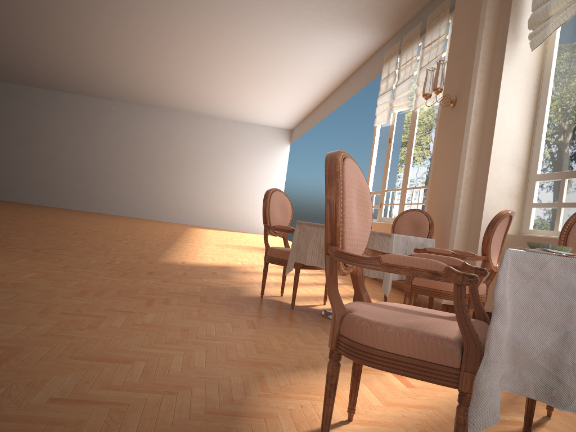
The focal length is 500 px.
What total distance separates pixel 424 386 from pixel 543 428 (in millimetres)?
507

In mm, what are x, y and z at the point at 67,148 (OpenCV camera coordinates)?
(-7668, -2552, 17368)

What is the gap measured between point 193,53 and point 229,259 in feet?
19.2

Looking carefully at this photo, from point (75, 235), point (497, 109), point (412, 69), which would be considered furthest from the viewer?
point (75, 235)

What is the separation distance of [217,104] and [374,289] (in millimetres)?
11579

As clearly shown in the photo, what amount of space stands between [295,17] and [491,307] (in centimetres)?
598

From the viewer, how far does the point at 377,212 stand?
7789 mm

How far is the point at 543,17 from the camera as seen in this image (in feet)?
12.8

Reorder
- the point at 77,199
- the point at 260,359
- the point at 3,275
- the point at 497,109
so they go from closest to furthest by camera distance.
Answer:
the point at 260,359 < the point at 3,275 < the point at 497,109 < the point at 77,199

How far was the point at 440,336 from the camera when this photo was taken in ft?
4.26

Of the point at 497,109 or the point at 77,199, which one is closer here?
the point at 497,109

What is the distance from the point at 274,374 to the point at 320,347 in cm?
64

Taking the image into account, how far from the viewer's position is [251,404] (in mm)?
1792

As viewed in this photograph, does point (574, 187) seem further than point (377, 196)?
No

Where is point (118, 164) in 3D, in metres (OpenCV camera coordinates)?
(-5.98, -2.03, 17.64)

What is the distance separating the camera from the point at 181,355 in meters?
2.26

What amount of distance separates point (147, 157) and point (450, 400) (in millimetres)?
16933

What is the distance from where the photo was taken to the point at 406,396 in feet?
6.96

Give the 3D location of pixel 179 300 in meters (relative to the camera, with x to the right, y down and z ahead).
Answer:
(-0.77, 0.56, 3.55)

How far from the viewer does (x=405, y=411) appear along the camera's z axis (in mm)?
1937

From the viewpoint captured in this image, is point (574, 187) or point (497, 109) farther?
point (497, 109)

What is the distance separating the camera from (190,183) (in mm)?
18058

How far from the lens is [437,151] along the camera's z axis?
479 cm
